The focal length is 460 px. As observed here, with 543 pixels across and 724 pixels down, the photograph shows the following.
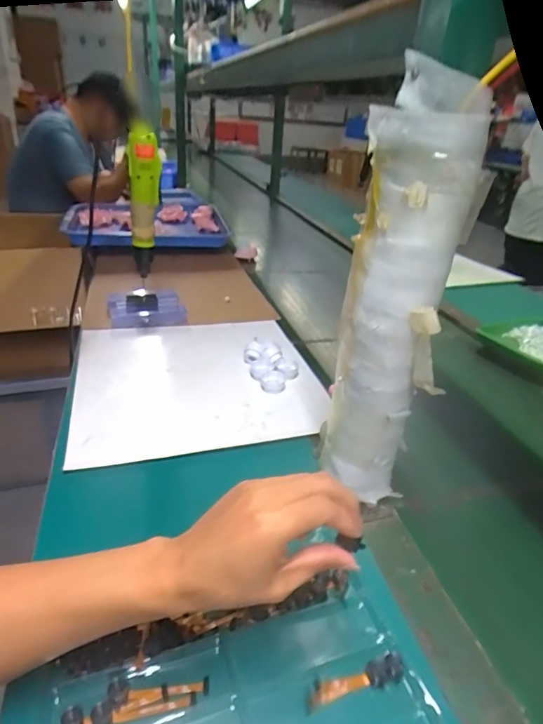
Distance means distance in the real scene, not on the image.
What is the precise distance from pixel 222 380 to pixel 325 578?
36.6cm

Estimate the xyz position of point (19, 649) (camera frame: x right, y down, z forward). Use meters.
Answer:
(-0.154, 0.177, 0.284)

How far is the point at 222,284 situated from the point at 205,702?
866 mm

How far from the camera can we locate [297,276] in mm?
1159

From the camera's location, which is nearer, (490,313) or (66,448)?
(66,448)

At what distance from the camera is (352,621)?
1.250 ft

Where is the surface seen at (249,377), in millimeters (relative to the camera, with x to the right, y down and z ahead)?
(-34, 23, 707)

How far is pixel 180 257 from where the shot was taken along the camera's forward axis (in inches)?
46.82

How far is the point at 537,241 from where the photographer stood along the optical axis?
209.8 cm

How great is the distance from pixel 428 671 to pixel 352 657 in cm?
5.9

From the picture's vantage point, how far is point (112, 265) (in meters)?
1.138

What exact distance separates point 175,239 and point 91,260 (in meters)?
0.210

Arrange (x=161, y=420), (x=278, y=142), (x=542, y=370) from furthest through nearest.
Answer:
(x=278, y=142), (x=542, y=370), (x=161, y=420)

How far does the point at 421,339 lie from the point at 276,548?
20.9 centimetres

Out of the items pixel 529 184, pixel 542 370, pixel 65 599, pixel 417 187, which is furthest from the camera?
pixel 529 184

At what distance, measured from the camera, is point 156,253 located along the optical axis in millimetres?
1150

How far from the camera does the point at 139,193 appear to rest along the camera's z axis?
0.621m

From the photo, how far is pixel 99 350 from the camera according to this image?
0.768 metres

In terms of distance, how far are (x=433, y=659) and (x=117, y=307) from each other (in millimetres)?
718

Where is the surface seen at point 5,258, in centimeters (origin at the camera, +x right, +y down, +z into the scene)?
(-60.6, -23.6, 105.5)

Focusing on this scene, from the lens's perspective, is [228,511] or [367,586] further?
[367,586]

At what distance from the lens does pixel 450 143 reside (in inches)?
12.81

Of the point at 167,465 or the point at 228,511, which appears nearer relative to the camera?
the point at 228,511
